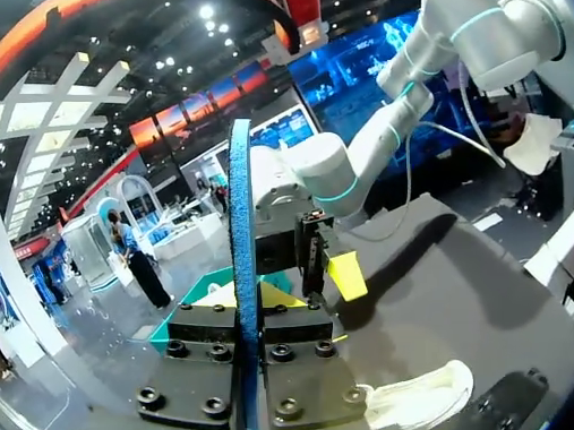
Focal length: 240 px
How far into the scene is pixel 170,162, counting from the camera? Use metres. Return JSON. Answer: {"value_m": 6.29}
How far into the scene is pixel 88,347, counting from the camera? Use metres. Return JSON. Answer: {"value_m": 2.17}
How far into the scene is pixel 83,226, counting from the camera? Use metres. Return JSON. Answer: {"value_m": 4.50}
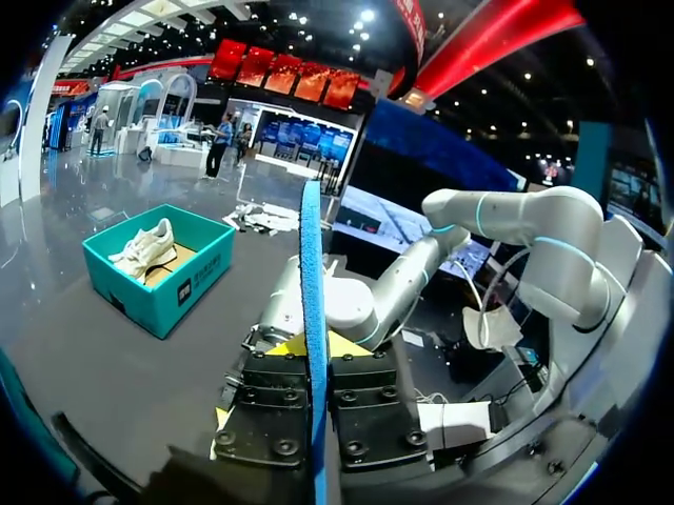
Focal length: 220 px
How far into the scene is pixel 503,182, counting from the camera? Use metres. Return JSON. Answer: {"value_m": 1.82}
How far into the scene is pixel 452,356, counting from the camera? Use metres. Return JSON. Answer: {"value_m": 1.72}
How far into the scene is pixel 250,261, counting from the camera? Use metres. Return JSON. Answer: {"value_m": 0.77}
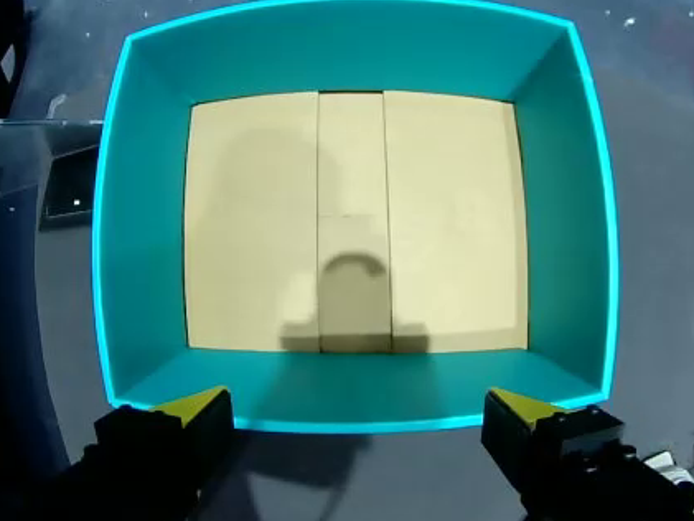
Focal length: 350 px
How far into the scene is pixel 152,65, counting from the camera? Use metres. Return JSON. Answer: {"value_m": 0.25}
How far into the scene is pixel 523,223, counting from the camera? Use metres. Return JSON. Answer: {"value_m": 0.32}
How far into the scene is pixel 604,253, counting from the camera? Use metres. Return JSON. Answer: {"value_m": 0.20}
